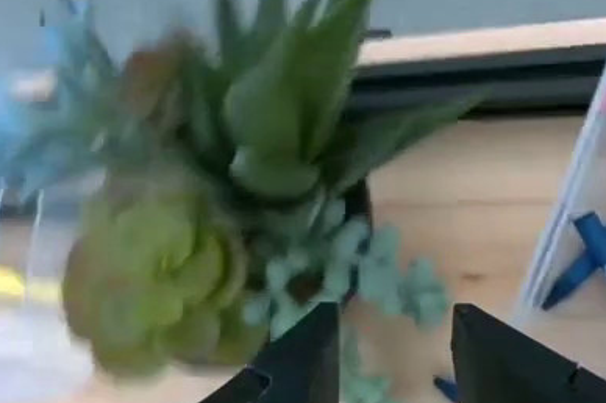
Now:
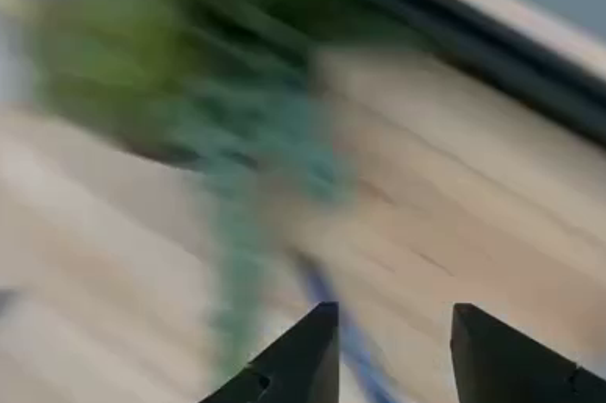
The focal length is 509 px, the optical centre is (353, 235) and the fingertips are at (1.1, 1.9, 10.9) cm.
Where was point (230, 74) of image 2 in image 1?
[279, 250]
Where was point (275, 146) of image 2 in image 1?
[358, 288]
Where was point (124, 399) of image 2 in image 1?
out of view
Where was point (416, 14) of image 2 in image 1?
[411, 94]
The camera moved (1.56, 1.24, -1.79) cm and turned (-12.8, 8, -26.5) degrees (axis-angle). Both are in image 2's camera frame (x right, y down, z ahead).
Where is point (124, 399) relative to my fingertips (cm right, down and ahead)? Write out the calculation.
In image 1: out of view, so can't triangulate
Estimated depth: about 22.8 cm
Right of the camera = (x - centre x) * depth / focal length = (124 - 353) * 22.8 / 509 = -10.3 cm
Down from the camera = (y - centre y) * depth / focal length = (399 - 235) * 22.8 / 509 = 7.3 cm
From the fingertips = (right, down, depth) - fingertips = (-10.3, 7.3, 22.8) - (1.1, 1.9, 10.9) = (-11.4, 5.4, 11.9) cm
Between the fingers? no
